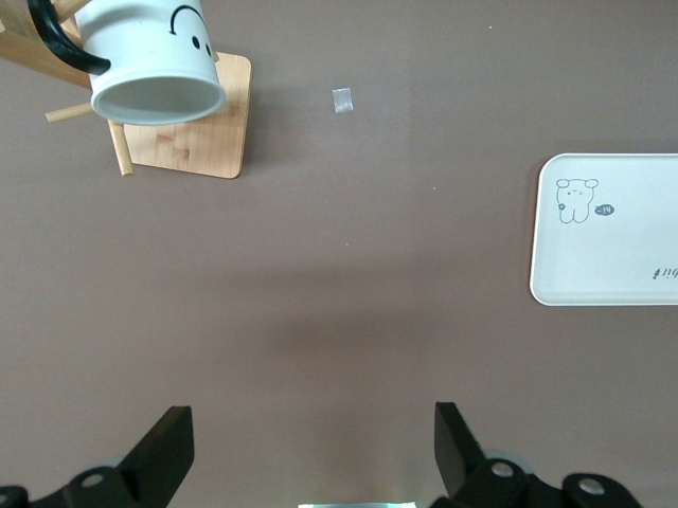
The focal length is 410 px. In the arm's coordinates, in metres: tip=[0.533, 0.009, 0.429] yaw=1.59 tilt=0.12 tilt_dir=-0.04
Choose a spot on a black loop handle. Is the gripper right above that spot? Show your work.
Black loop handle: pixel (102, 66)
Where the gripper would land: (337, 238)
Gap right in the picture ≈ -0.143 m
Gap up in the picture ≈ 0.164 m
Picture right, in the arm's axes = (cos(yaw), sin(yaw)) = (cos(1.59), sin(1.59)) = (-0.019, 1.000)
Picture up, in the arm's axes = (-sin(yaw), cos(yaw)) = (-1.000, -0.019)
Move = gap right × picture right + gap up × picture up = -0.143 × (-0.019, 1.000) + 0.164 × (-1.000, -0.019) = (-0.161, -0.146) m
New position = tip + move = (0.533, 0.009) + (-0.161, -0.146) = (0.372, -0.137) m
Length of the move = √((-0.161)² + (-0.146)²) = 0.217 m
Lined up (within 0.02 m)? 0.217 ≥ 0.02, so no
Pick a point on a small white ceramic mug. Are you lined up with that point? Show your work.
Small white ceramic mug: pixel (146, 57)
Where the gripper would land: (337, 238)
Gap right in the picture ≈ -0.117 m
Gap up in the picture ≈ 0.170 m
Picture right, in the arm's axes = (cos(yaw), sin(yaw)) = (cos(1.59), sin(1.59)) = (-0.019, 1.000)
Picture up, in the arm's axes = (-sin(yaw), cos(yaw)) = (-1.000, -0.019)
Move = gap right × picture right + gap up × picture up = -0.117 × (-0.019, 1.000) + 0.170 × (-1.000, -0.019) = (-0.168, -0.120) m
New position = tip + move = (0.533, 0.009) + (-0.168, -0.120) = (0.365, -0.111) m
Length of the move = √((-0.168)² + (-0.120)²) = 0.206 m
Lined up (within 0.02 m)? 0.206 ≥ 0.02, so no
